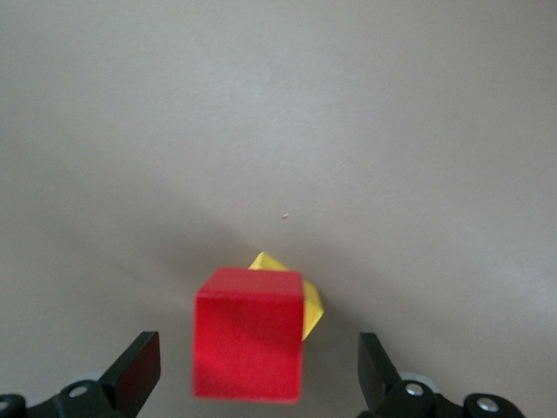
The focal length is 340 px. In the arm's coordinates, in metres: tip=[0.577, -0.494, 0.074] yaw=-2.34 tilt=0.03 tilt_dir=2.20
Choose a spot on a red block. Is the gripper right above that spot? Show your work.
Red block: at (248, 324)
Where the gripper would land: (260, 340)
Error right in the image ≈ -0.003 m
Error up in the image ≈ 0.016 m
Image right, in the arm's axes = (cos(yaw), sin(yaw)) = (cos(-2.34), sin(-2.34)) = (-0.696, -0.718)
Image up, in the arm's axes = (-sin(yaw), cos(yaw)) = (0.718, -0.696)
Move = error right × image right + error up × image up = -0.003 × (-0.696, -0.718) + 0.016 × (0.718, -0.696) = (0.014, -0.009) m
Target = tip + move = (0.577, -0.494) + (0.014, -0.009) = (0.591, -0.503) m
Length of the move = √(0.014² + (-0.009)²) = 0.017 m
Lined up (within 0.02 m)? 0.017 < 0.02, so yes
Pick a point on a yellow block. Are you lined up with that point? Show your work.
Yellow block: at (264, 261)
Where the gripper would land: (260, 340)
Error right in the image ≈ -0.002 m
Error up in the image ≈ 0.021 m
Image right, in the arm's axes = (cos(yaw), sin(yaw)) = (cos(-2.34), sin(-2.34)) = (-0.696, -0.718)
Image up, in the arm's axes = (-sin(yaw), cos(yaw)) = (0.718, -0.696)
Move = error right × image right + error up × image up = -0.002 × (-0.696, -0.718) + 0.021 × (0.718, -0.696) = (0.016, -0.013) m
Target = tip + move = (0.577, -0.494) + (0.016, -0.013) = (0.593, -0.507) m
Length of the move = √(0.016² + (-0.013)²) = 0.021 m
Lined up (within 0.02 m)? 0.021 ≥ 0.02, so no
